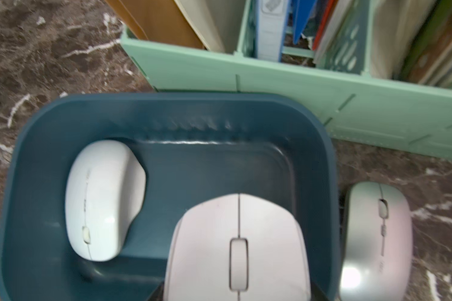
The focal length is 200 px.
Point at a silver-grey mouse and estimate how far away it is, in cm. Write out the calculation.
Position in the image: (378, 218)
Edges: (345, 246), (412, 251)
Size in pixels = √((412 − 345)² + (251 − 246)²) = 67 px
Physical size ≈ 5.6 cm
Distance from the camera = focal length × physical size ÷ size in pixels = 200 × 5.6 ÷ 67 = 16.7 cm
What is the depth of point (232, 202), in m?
0.085
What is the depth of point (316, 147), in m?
0.155
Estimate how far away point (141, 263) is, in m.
0.204
